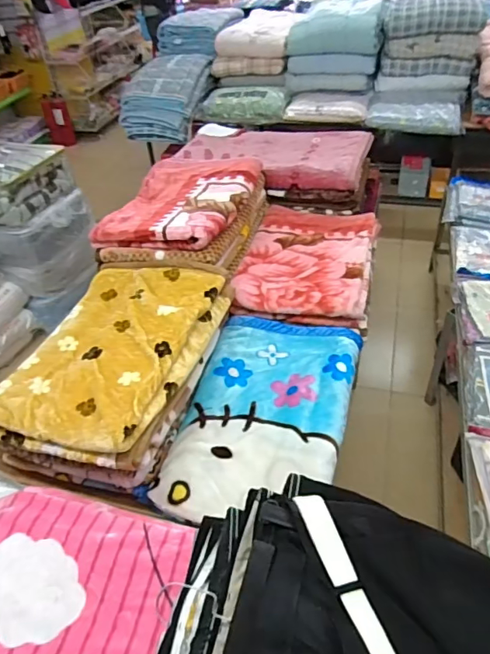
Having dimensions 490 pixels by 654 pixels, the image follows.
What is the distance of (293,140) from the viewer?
226.7cm

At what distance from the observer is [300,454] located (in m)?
1.19

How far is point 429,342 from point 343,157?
0.87 m

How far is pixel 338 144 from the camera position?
2.17 meters

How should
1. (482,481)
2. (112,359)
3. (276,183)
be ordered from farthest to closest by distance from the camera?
(276,183) → (112,359) → (482,481)

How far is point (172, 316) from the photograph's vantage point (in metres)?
1.37

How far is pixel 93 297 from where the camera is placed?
1.52 meters

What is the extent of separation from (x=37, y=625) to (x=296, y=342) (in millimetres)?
949

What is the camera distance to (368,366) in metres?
2.15

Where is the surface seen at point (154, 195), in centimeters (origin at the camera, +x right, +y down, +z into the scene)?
(-34.8, -50.5, 185.7)

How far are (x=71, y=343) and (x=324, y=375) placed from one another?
722 millimetres

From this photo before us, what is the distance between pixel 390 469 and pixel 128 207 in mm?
1370

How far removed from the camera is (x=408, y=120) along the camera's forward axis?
8.537 ft

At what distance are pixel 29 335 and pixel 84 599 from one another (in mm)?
1581

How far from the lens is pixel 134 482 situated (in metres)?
1.18

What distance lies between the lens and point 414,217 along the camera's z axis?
9.063 ft

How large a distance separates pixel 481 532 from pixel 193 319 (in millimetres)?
871

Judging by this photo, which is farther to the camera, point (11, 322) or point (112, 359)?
point (11, 322)

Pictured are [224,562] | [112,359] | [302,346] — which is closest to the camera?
[224,562]

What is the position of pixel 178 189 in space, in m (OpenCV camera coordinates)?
(-0.253, -0.520, 1.837)

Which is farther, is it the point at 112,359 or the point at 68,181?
the point at 68,181

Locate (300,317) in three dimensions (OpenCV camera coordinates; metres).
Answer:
(0.180, -0.031, 1.561)
